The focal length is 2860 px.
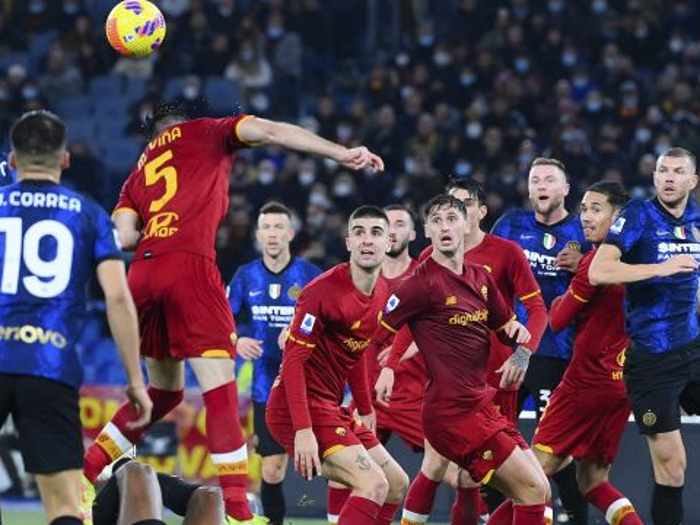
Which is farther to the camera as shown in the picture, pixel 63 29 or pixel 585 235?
pixel 63 29

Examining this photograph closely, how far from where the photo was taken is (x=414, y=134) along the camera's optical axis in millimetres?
39592

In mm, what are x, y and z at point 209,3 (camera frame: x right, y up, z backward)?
(-2187, 4022, -44410)

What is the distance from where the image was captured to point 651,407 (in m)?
17.6

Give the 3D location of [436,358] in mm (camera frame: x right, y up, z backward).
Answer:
(501, -552, -16499)

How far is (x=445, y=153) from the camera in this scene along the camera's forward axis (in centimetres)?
3834

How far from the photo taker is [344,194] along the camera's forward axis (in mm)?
37063

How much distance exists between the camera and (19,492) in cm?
2890

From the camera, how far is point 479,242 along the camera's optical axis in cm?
1940

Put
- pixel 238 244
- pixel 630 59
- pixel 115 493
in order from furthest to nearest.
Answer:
pixel 630 59
pixel 238 244
pixel 115 493

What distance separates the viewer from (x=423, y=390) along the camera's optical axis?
20562 mm

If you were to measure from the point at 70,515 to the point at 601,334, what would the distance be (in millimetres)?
6681

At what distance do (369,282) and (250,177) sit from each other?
68.6ft

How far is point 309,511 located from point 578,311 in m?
7.99

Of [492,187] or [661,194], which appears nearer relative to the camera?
[661,194]

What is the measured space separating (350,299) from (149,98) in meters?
24.0

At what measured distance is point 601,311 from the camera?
18903 millimetres

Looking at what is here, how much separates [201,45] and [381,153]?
5.38 meters

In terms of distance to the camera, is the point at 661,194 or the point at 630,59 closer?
the point at 661,194

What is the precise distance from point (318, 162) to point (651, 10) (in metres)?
7.00

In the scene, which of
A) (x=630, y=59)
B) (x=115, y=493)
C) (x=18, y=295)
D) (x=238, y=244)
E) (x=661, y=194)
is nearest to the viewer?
(x=18, y=295)

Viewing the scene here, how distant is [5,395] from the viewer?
41.4 ft

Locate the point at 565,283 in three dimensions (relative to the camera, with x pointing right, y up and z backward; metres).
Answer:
(1.55, -0.15, -20.62)
